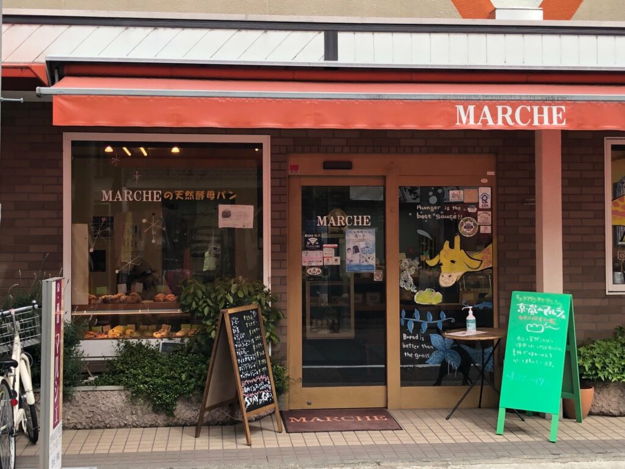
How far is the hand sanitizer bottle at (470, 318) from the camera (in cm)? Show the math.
Edge pixels: (467, 306), (472, 331)
Real size ≈ 26.3 cm
Size in the image = √((472 − 467)² + (331 − 306)²) = 25 px
Focal length ≈ 670 px
Depth = focal length × real size ÷ size in the image = 670 × 26.3 ÷ 25 = 704.8 cm
